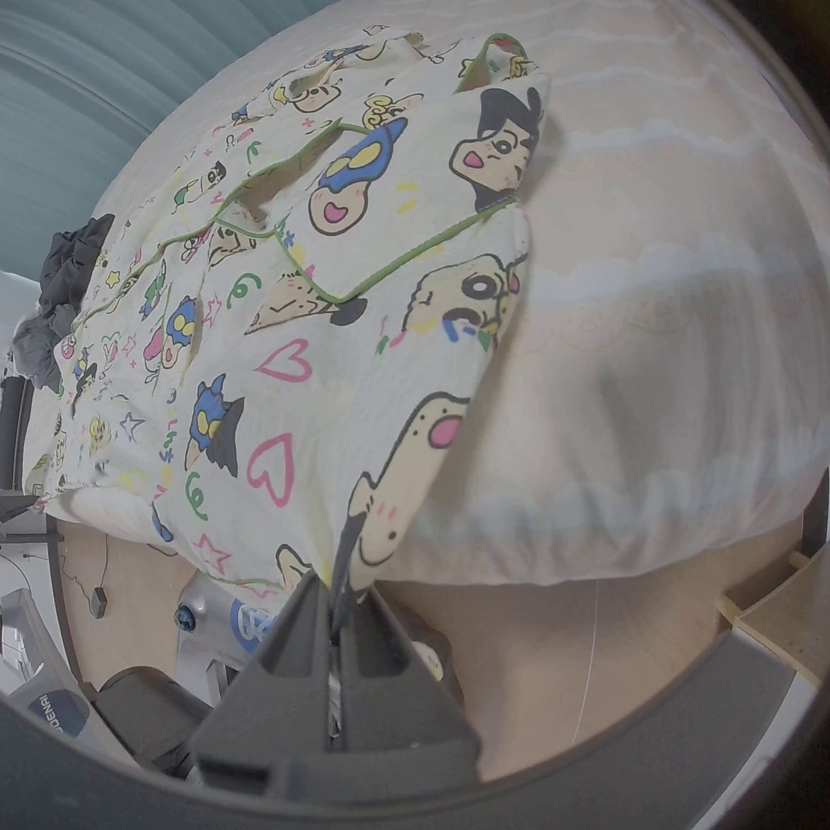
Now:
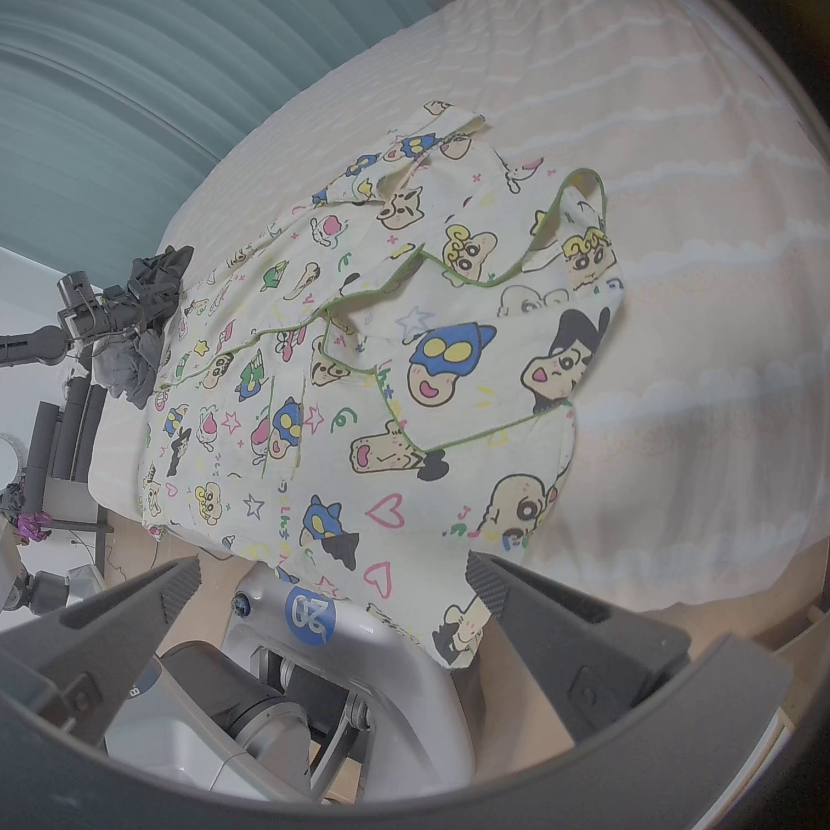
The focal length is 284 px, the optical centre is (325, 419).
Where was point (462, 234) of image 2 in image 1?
[384, 101]
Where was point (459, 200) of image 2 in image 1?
[381, 82]
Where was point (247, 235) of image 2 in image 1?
[168, 174]
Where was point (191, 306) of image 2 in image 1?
[108, 256]
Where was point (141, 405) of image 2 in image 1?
[58, 372]
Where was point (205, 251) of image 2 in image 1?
[128, 205]
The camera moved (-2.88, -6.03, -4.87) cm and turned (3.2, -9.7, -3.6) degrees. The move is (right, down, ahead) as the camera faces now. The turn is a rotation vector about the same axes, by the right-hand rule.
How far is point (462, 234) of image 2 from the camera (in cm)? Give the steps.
Match in image 1: (384, 101)
Lens distortion: too large to triangulate
Estimated depth ≈ 16.5 cm
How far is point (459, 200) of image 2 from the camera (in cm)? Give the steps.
Match in image 1: (381, 82)
Lens distortion: too large to triangulate
Estimated depth ≈ 17.1 cm
